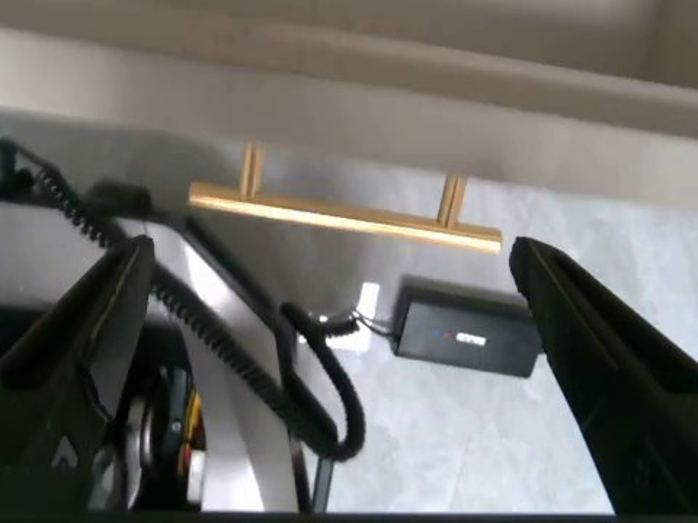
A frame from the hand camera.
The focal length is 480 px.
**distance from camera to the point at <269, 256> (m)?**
0.725 m

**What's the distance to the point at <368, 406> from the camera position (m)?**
0.804 m

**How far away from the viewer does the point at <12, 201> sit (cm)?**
39.9 cm

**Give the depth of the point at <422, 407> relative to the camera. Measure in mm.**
822 mm

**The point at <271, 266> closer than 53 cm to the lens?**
no

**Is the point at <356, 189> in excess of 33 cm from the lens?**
yes

